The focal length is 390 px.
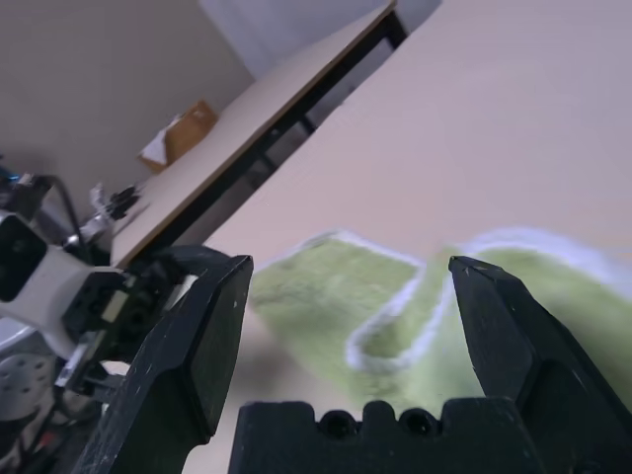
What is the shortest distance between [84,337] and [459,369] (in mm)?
204

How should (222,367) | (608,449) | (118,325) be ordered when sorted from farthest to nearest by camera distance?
1. (118,325)
2. (222,367)
3. (608,449)

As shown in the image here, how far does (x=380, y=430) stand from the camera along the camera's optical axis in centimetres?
6.2

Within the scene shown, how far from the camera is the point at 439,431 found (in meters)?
0.06

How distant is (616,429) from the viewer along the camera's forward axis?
0.06m

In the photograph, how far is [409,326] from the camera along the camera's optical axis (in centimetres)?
25.2

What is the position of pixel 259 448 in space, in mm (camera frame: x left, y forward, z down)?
(8, 60, 33)

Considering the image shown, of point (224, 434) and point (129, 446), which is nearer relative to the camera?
point (129, 446)

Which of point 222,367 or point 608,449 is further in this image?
point 222,367

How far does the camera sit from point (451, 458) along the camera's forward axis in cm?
5.7

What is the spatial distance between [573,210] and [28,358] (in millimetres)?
404

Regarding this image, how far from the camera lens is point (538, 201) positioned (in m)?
0.28

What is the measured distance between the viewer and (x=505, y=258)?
0.850 feet

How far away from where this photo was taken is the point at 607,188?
252mm

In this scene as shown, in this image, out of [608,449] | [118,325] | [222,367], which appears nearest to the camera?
[608,449]

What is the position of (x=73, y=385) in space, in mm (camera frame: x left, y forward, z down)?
(124, 201, 78)

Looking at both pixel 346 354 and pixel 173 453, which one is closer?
pixel 173 453

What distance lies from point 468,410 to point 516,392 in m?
0.03

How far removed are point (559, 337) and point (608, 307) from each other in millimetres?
150

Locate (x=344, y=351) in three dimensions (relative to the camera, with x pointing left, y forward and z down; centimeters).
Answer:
(-2.3, 27.8, 8.2)

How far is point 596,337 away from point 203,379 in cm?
18.9

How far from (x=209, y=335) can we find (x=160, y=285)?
16.8cm

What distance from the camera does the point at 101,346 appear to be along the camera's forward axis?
215 millimetres
